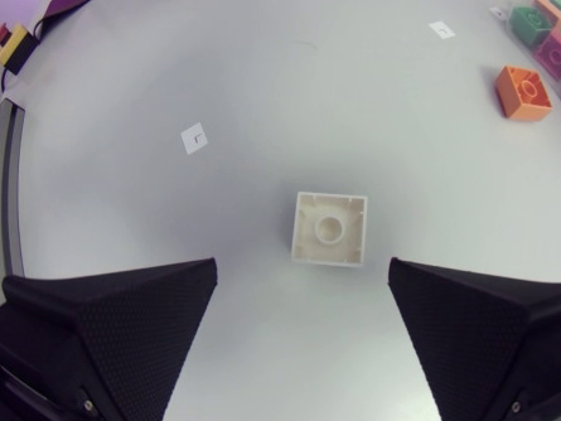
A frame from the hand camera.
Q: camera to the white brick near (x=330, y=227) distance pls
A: Roughly 12.6 centimetres
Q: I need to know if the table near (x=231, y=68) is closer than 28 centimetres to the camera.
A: Yep
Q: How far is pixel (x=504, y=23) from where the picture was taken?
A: Roughly 15.2 centimetres
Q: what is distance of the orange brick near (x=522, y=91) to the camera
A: Roughly 12.1 centimetres
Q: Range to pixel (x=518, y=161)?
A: Roughly 13.1 centimetres
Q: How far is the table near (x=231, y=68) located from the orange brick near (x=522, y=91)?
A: Roughly 19.9 centimetres
